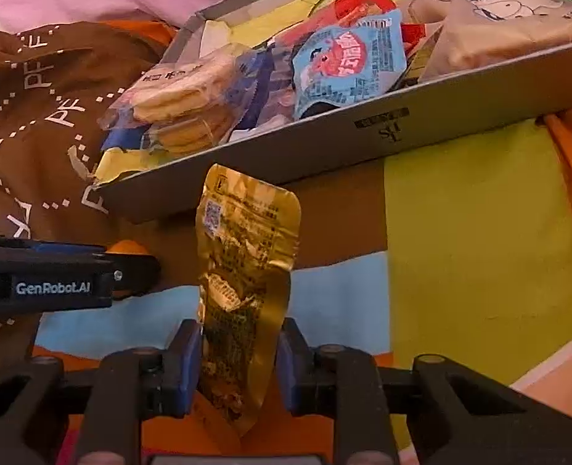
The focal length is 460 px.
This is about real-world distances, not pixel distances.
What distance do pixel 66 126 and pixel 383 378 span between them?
29.6 centimetres

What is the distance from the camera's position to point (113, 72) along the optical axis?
0.333m

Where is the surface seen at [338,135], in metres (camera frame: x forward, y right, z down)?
(0.195, 0.023, -0.042)

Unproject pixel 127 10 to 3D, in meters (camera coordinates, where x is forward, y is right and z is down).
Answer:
(0.419, -0.162, -0.234)

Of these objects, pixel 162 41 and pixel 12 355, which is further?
pixel 162 41

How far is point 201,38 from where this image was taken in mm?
392

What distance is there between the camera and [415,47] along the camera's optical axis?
0.204 metres

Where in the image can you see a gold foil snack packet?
(245, 279)

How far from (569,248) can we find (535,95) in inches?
2.58

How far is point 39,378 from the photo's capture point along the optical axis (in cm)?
7.4

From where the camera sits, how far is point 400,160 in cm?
19.9

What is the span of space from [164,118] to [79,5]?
0.303 m

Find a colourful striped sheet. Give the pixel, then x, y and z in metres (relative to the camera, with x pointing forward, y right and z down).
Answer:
[478, 224], at (0.167, 0.075, -0.003)

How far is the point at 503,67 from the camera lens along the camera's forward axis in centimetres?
15.7

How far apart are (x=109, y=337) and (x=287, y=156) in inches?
4.94

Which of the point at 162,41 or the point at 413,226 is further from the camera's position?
the point at 162,41

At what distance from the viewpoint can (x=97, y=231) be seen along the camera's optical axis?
0.950ft

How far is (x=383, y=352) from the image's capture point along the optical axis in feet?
0.532

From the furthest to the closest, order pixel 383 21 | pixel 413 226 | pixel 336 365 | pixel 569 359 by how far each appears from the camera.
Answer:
pixel 383 21, pixel 413 226, pixel 569 359, pixel 336 365
